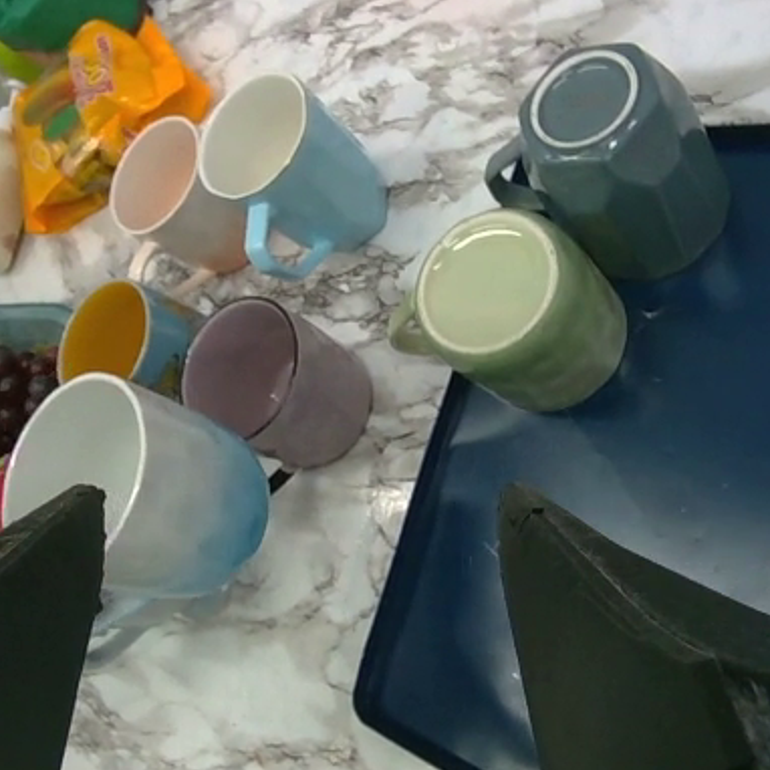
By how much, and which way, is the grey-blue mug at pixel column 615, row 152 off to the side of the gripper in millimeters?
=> Right 128 mm.
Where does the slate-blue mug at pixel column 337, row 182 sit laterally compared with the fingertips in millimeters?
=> Right 12 mm.
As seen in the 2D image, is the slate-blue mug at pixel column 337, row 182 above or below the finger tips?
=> Above.
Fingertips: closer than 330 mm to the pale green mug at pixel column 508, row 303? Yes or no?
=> Yes.
